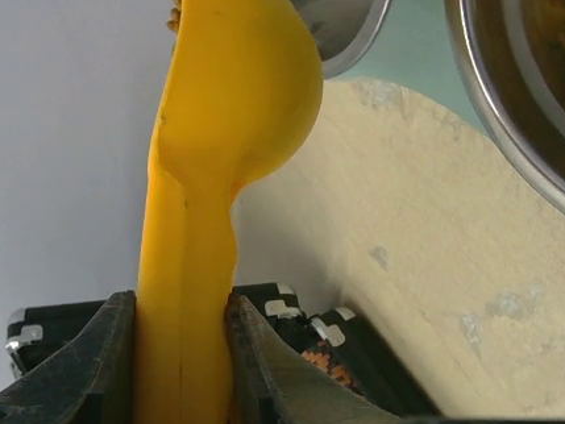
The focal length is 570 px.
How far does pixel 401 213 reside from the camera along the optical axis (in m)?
0.34

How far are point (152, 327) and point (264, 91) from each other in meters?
0.07

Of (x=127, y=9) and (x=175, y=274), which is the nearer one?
(x=175, y=274)

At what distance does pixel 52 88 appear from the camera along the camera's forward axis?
0.40 metres

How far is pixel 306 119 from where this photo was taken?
15.4 cm

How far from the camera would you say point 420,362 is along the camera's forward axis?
37.6cm

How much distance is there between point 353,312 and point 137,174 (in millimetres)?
226

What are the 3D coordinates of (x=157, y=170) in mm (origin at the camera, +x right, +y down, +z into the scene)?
(-31, -10, 138)

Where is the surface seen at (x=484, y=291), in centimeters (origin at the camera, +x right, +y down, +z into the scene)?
(9.9, 4.0, 30.3)

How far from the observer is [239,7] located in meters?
0.15

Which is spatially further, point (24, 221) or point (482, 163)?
point (24, 221)

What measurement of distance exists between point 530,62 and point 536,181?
35mm

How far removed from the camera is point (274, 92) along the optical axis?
0.15m

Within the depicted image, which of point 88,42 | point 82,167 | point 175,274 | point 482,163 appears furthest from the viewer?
point 82,167

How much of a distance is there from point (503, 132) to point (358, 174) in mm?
173

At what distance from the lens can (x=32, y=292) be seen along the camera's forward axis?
0.52m

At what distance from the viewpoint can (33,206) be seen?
0.46 metres

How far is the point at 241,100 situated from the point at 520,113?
0.09 m

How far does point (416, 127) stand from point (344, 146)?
6.4cm

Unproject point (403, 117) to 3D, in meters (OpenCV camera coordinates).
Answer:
(0.059, -0.047, 0.301)

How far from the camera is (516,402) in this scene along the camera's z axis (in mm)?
313

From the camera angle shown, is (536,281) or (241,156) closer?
(241,156)

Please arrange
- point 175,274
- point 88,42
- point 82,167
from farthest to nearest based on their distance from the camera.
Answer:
point 82,167, point 88,42, point 175,274
